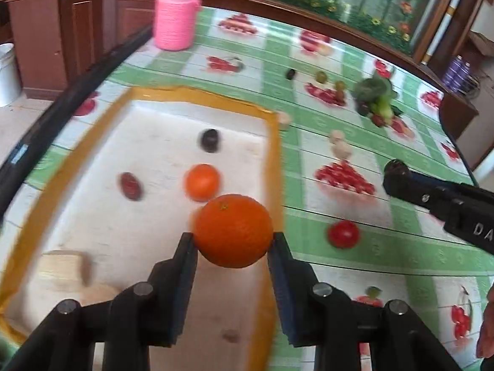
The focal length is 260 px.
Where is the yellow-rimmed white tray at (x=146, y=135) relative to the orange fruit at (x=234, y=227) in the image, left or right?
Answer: left
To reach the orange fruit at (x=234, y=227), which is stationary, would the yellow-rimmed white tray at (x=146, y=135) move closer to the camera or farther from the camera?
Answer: closer
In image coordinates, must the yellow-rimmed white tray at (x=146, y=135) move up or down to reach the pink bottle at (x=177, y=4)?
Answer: up
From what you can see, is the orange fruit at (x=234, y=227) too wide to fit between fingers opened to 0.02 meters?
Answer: yes
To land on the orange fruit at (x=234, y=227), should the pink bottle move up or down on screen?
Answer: down
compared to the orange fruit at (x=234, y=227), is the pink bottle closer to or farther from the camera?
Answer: farther
